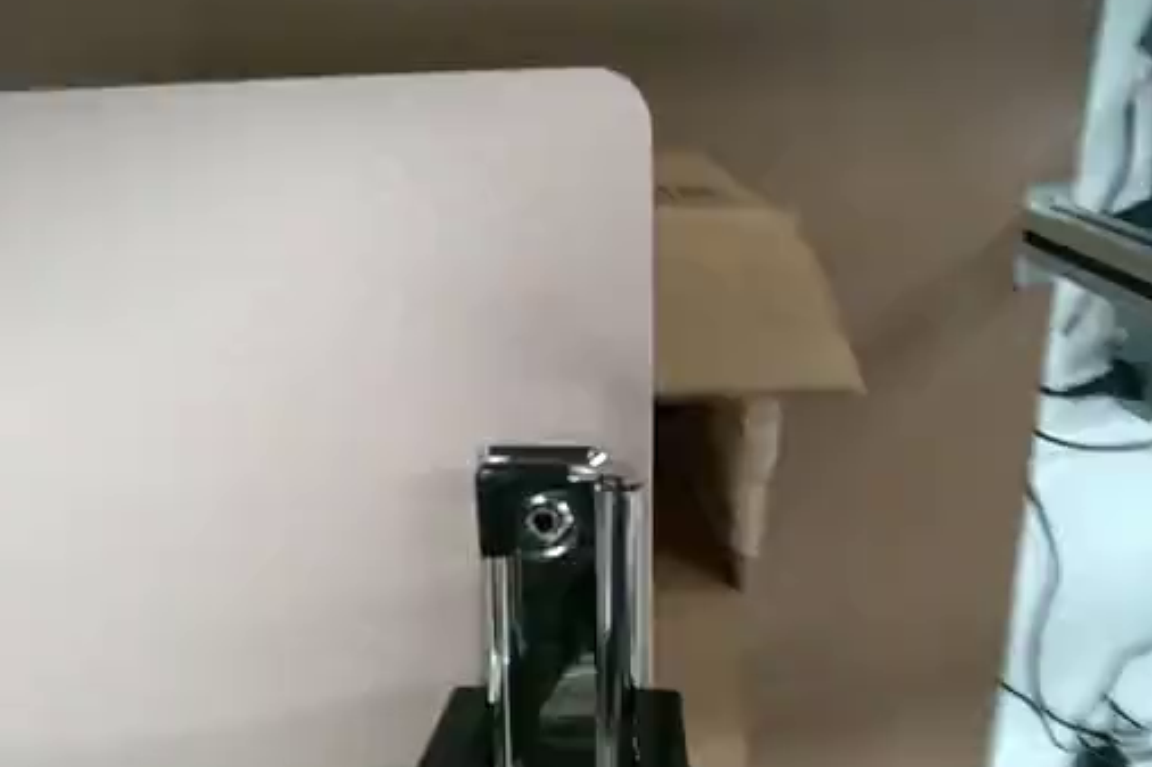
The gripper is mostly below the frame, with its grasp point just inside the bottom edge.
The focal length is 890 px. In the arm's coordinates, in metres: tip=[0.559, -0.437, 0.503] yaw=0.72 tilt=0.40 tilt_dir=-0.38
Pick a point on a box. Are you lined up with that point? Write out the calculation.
Box: at (745, 317)
Where the gripper would land: (569, 735)
Gap right in the image ≈ 0.107 m
Gap up in the image ≈ -0.010 m, ignoring height (the point only appears above the landing spot because of the viewpoint)
Image right, in the arm's axes = (cos(yaw), sin(yaw)) = (cos(0.72), sin(0.72)) = (0.752, 0.659)
Image up, in the arm's axes = (-sin(yaw), cos(yaw)) = (-0.659, 0.752)
Move = gap right × image right + gap up × image up = 0.107 × (0.752, 0.659) + (-0.010) × (-0.659, 0.752) = (0.087, 0.063) m
New position = tip + move = (0.559, -0.437) + (0.087, 0.063) = (0.646, -0.374) m
Distance to move = √(0.087² + 0.063²) = 0.107 m
Lined up (within 0.02 m)? 0.107 ≥ 0.02, so no
